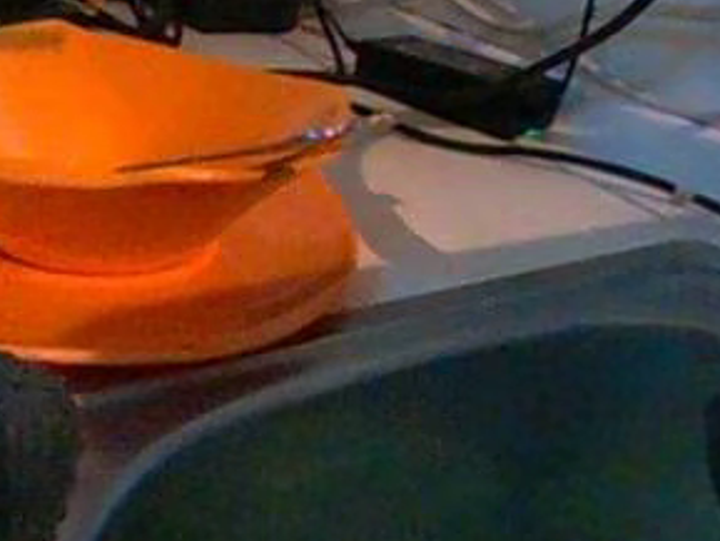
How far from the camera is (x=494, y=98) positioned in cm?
60.4

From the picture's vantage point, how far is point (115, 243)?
1.122 feet

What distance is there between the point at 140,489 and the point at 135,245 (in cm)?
9.8

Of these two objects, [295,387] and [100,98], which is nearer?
[295,387]

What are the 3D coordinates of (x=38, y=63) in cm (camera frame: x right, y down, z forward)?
(-14.0, -9.0, 43.4)

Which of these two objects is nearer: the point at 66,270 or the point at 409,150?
the point at 66,270

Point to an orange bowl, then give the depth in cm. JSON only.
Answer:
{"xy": [56, 140], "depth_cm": 42.7}

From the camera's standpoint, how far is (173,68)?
1.450ft

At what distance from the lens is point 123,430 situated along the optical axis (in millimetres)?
294

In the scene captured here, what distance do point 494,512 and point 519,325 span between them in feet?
0.261

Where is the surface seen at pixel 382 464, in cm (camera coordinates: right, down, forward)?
(0.8, 7.1, 36.2)

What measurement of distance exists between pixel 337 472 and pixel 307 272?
0.251 ft

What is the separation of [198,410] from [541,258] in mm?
202

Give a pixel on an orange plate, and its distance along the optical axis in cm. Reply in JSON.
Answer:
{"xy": [46, 270], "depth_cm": 35.6}

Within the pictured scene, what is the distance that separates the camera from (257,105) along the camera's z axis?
1.392 feet

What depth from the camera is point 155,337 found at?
320mm

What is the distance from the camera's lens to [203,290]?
36.2cm

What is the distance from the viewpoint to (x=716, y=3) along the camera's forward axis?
51.8cm

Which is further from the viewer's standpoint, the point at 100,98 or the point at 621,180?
the point at 621,180
